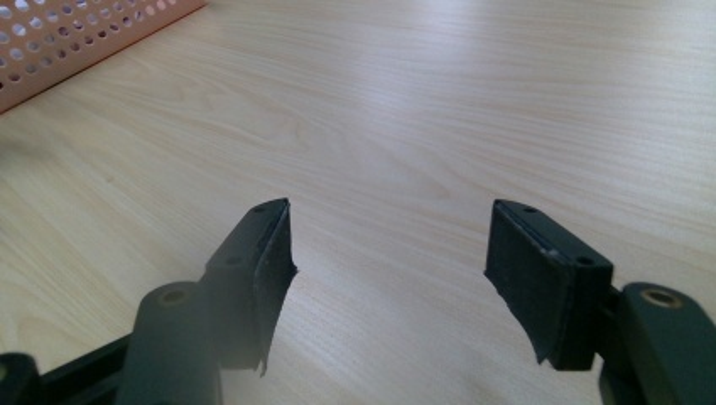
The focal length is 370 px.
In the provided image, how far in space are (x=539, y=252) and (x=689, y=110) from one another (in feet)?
0.67

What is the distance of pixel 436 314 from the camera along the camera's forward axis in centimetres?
15.0

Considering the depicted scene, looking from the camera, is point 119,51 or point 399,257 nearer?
point 399,257

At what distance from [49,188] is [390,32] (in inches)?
11.46

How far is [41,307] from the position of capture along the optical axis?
185 millimetres

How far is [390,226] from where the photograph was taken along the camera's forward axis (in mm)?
183

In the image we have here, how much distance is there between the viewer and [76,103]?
336mm

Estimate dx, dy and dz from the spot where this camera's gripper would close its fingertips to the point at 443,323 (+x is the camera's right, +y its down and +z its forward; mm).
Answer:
(26, 42, 35)

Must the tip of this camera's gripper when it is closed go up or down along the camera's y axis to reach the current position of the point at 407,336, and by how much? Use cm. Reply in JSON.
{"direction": "down", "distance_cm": 4.7}

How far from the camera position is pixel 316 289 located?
166mm

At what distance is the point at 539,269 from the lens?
77mm

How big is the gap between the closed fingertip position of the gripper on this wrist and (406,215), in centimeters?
7.6

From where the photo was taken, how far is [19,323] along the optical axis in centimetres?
18.1

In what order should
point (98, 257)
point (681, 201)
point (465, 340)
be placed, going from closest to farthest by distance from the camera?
point (465, 340), point (681, 201), point (98, 257)

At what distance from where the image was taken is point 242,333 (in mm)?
72

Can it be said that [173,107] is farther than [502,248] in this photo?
Yes

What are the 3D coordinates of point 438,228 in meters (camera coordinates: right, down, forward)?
(0.039, 0.013, 0.178)

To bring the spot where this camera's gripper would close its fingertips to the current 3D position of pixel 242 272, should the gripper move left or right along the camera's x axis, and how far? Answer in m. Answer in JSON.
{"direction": "left", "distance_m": 0.030}

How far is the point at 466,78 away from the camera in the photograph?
0.852 feet

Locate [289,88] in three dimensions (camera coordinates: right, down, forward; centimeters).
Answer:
(-5.4, -9.0, 29.0)

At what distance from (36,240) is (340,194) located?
18.7 centimetres

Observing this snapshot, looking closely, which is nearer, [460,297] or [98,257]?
[460,297]

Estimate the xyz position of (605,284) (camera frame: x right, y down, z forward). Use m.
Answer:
(0.046, 0.015, 0.068)

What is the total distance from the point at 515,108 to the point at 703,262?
123 millimetres

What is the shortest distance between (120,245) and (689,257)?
0.901ft

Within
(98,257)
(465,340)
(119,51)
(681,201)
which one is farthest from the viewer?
(119,51)

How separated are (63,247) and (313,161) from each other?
15.4cm
